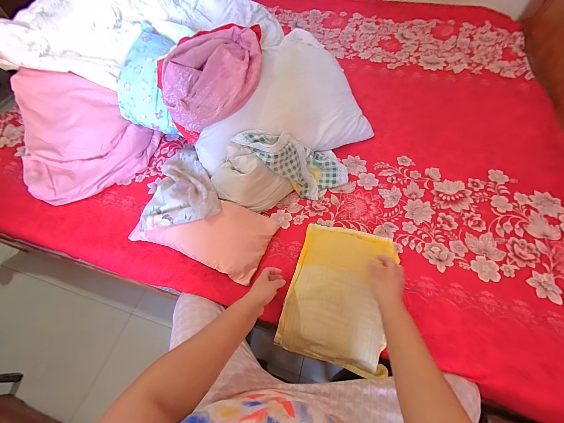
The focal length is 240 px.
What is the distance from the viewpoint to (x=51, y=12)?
2.635 feet

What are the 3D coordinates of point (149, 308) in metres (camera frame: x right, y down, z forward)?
(-0.616, 0.449, 1.134)

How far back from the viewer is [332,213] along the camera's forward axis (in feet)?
2.558

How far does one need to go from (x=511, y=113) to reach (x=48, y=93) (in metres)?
1.678

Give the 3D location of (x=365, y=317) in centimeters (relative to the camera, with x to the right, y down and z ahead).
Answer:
(19.4, 24.4, 56.5)

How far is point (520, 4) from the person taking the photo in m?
1.203

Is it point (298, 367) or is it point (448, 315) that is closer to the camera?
point (448, 315)

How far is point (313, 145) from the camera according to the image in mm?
847

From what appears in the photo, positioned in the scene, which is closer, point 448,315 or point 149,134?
point 448,315

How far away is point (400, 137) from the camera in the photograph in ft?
3.015

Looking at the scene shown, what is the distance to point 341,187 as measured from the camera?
823 mm

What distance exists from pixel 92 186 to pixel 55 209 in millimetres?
126

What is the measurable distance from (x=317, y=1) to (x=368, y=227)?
1.419 meters

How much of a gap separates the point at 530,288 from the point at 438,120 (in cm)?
64.7

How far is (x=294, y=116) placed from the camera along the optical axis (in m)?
0.813

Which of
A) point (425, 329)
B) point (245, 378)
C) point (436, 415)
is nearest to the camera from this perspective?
point (436, 415)

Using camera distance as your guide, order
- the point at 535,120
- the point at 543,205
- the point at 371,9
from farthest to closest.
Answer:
1. the point at 371,9
2. the point at 535,120
3. the point at 543,205

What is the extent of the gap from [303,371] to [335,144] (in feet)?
2.947

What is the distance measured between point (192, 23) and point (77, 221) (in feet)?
2.768

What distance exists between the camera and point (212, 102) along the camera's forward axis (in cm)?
69.2

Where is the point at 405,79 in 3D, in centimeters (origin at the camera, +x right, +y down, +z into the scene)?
(55.0, -58.6, 108.2)

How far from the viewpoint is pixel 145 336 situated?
111.1 centimetres
